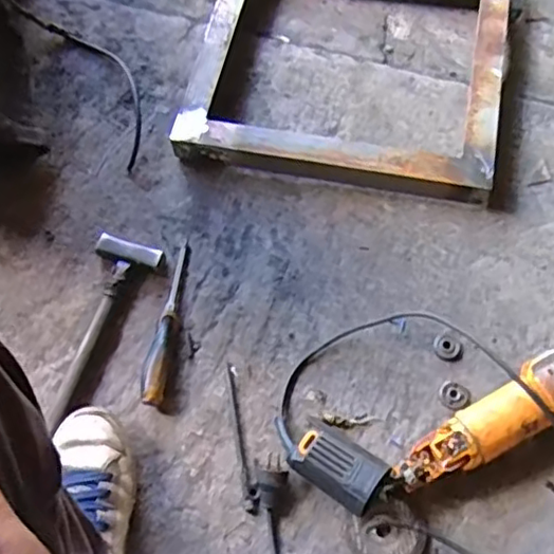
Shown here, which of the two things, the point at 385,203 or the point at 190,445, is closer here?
the point at 190,445

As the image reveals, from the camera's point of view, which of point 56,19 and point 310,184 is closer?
point 310,184

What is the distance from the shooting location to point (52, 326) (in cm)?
78.4

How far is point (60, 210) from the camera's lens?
0.842 meters

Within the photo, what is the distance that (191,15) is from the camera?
0.983 m

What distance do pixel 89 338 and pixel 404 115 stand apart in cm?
49.5

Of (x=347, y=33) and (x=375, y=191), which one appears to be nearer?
(x=375, y=191)

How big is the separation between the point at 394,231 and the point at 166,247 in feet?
0.916

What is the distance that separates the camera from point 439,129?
0.871 meters

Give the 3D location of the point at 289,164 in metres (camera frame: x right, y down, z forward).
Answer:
(0.015, -0.143, 0.840)

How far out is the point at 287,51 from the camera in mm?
935

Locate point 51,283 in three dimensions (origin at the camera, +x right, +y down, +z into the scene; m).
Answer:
(-0.274, 0.008, 0.802)

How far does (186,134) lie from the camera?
0.818m

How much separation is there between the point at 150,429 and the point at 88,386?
0.086m

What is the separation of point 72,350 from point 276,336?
0.237 m

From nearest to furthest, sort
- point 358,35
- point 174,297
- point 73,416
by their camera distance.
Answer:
point 73,416 < point 174,297 < point 358,35

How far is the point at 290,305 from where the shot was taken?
77.9 cm

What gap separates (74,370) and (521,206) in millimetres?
571

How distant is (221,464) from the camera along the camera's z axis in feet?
2.334

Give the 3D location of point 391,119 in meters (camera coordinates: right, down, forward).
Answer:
(0.153, -0.209, 0.880)

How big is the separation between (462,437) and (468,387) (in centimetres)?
9.1

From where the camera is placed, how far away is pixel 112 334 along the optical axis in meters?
0.767

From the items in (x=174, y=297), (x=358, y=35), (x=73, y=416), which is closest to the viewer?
(x=73, y=416)
